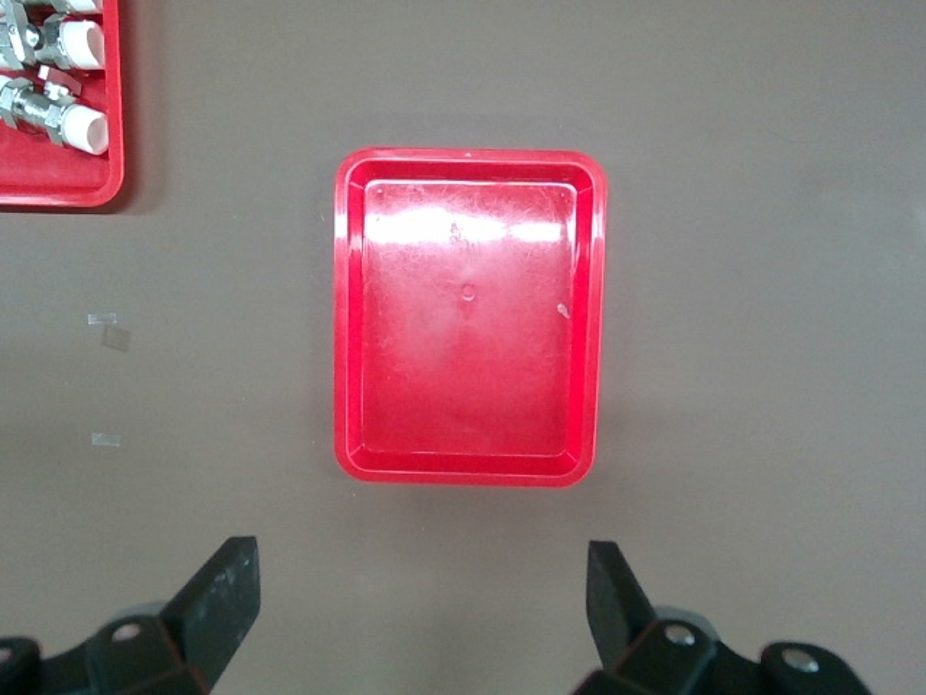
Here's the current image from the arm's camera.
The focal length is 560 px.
- Is the red tray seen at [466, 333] within 15 mm of the gripper's line of approach? Answer yes or no.
= no
- How far must the end effector move forward until its tips are level with the red tray, in millimetres?
= 425
